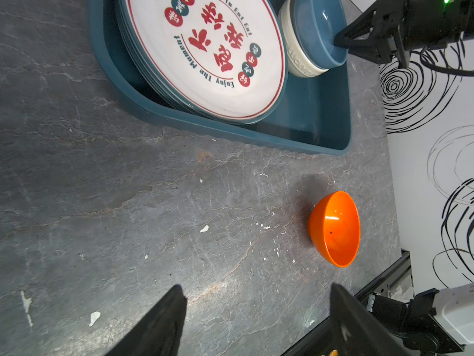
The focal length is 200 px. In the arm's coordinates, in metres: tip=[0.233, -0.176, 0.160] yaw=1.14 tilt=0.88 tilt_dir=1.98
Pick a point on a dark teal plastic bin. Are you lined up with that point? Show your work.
Dark teal plastic bin: pixel (307, 124)
Spot straight below the gripper: (163, 247)
Gap right in the image ≈ 0.241 m
Gap up in the image ≈ 0.180 m
Image right, in the arm's axes = (cos(yaw), sin(yaw)) = (cos(1.14), sin(1.14)) = (0.418, 0.909)
Image up, in the arm's axes = (-sin(yaw), cos(yaw)) = (-0.909, 0.418)
Move = gap right * image right + gap up * image up = 0.241 * (0.418, 0.909) + 0.180 * (-0.909, 0.418) = (-0.063, 0.294) m
Goal = tip + move = (0.233, -0.176) + (-0.063, 0.294) = (0.170, 0.118) m
Distance to move = sqrt((-0.063)^2 + 0.294^2) = 0.301 m
Lined up (within 0.02 m)? 0.301 >= 0.02, so no
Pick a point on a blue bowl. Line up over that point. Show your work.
Blue bowl: pixel (322, 11)
Spot straight below the gripper: (163, 247)
Gap right in the image ≈ 0.193 m
Gap up in the image ≈ 0.321 m
Image right, in the arm's axes = (cos(yaw), sin(yaw)) = (cos(1.14), sin(1.14)) = (0.418, 0.909)
Image up, in the arm's axes = (-sin(yaw), cos(yaw)) = (-0.909, 0.418)
Move = gap right * image right + gap up * image up = 0.193 * (0.418, 0.909) + 0.321 * (-0.909, 0.418) = (-0.211, 0.310) m
Goal = tip + move = (0.233, -0.176) + (-0.211, 0.310) = (0.022, 0.134) m
Distance to move = sqrt((-0.211)^2 + 0.310^2) = 0.375 m
Already lined up (within 0.02 m)? 0.375 >= 0.02, so no
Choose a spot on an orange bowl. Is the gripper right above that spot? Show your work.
Orange bowl: pixel (334, 227)
Spot straight below the gripper: (163, 247)
Gap right in the image ≈ 0.290 m
Gap up in the image ≈ 0.003 m
Image right, in the arm's axes = (cos(yaw), sin(yaw)) = (cos(1.14), sin(1.14)) = (0.418, 0.909)
Image up, in the arm's axes = (-sin(yaw), cos(yaw)) = (-0.909, 0.418)
Move = gap right * image right + gap up * image up = 0.290 * (0.418, 0.909) + 0.003 * (-0.909, 0.418) = (0.118, 0.265) m
Goal = tip + move = (0.233, -0.176) + (0.118, 0.265) = (0.351, 0.089) m
Distance to move = sqrt(0.118^2 + 0.265^2) = 0.290 m
Lined up (within 0.02 m)? 0.290 >= 0.02, so no
